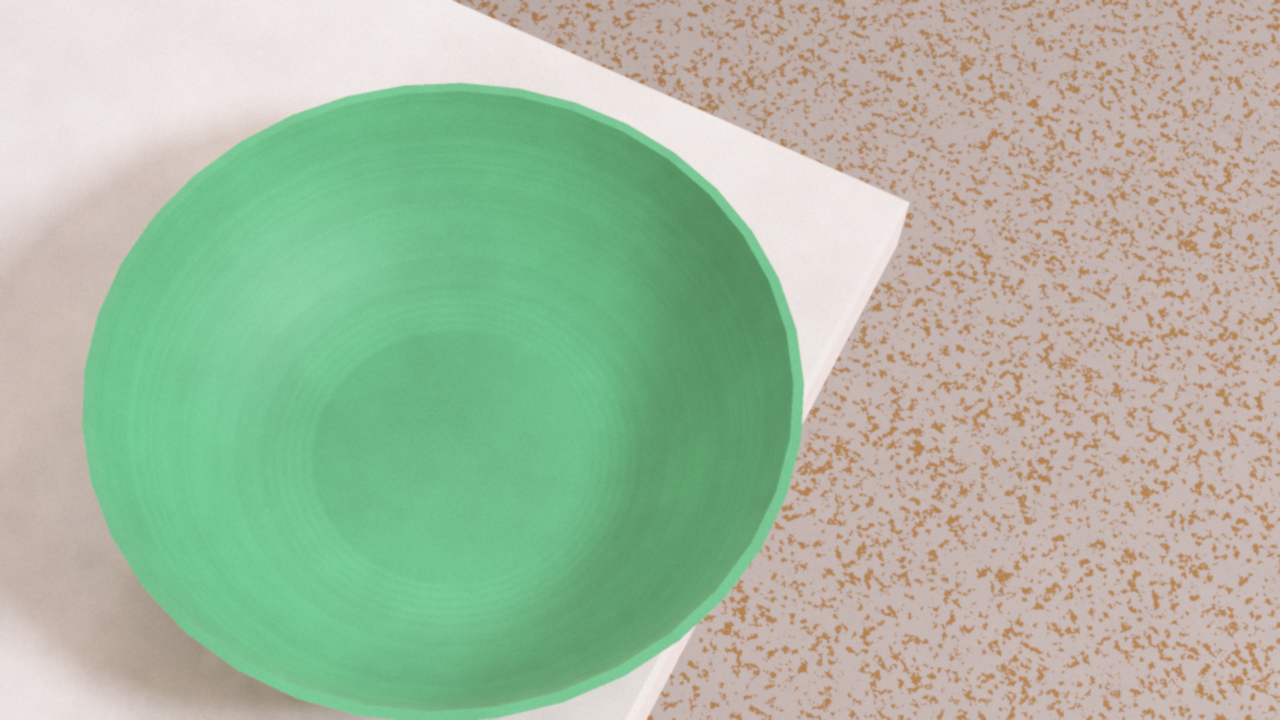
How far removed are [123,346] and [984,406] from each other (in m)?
1.11

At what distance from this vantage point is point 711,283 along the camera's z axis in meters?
0.60

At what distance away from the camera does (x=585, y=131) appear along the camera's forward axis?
1.997 ft

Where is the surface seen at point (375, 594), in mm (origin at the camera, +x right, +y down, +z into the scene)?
(-74, 66, 582)

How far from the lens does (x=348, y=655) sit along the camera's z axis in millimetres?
559

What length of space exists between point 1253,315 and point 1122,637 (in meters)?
0.30

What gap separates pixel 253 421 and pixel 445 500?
0.06 meters

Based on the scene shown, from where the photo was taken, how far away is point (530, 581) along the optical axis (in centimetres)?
58.7

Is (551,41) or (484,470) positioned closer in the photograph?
(484,470)

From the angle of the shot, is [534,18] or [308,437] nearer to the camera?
[308,437]

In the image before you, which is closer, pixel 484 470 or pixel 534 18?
pixel 484 470

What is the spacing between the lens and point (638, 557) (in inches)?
22.95

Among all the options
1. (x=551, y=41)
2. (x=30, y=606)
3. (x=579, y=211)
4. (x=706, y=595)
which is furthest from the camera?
(x=551, y=41)

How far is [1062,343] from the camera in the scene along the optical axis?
5.360 feet

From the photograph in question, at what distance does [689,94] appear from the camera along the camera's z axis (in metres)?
1.73

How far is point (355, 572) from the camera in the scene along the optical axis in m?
0.59

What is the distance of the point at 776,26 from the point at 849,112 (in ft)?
0.34

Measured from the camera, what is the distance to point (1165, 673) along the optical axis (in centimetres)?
150.8

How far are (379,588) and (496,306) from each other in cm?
9.6

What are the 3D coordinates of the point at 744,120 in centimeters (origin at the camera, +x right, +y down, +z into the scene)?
(8.6, -19.8, 172.0)

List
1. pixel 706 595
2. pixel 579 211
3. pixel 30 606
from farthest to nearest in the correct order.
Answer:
pixel 579 211
pixel 30 606
pixel 706 595

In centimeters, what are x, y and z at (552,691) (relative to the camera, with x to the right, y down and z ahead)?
(-2.2, 8.4, 53.0)

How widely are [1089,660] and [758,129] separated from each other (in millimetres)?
511
